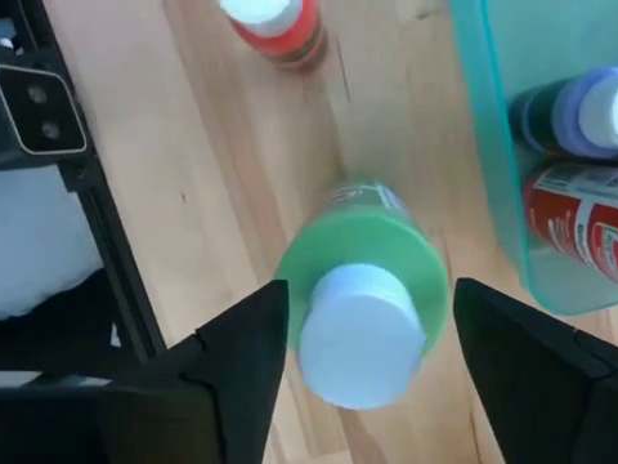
Camera-wise, the surface at (216, 346) or the surface at (99, 164), which is closer? Use a full sentence. Looking at the surface at (216, 346) and the surface at (99, 164), what sits nearer the lens is the surface at (216, 346).
Camera-wise, the surface at (374, 290) or the surface at (95, 168), which is closer? Use a full sentence. Looking at the surface at (374, 290) and the surface at (95, 168), what sits nearer the lens is the surface at (374, 290).
Camera-wise, the surface at (121, 203) or the surface at (504, 48), which is closer? Use a full sentence. Looking at the surface at (121, 203) and the surface at (504, 48), what sits nearer the lens is the surface at (504, 48).
Is the surface at (312, 288) less than 76 millimetres away from where the picture was taken? nope
Calculate the distance from the surface at (95, 168) to the surface at (121, 203). Use a full sentence. The Euclidean distance from the surface at (95, 168) to the surface at (121, 203) measures 24 millimetres.
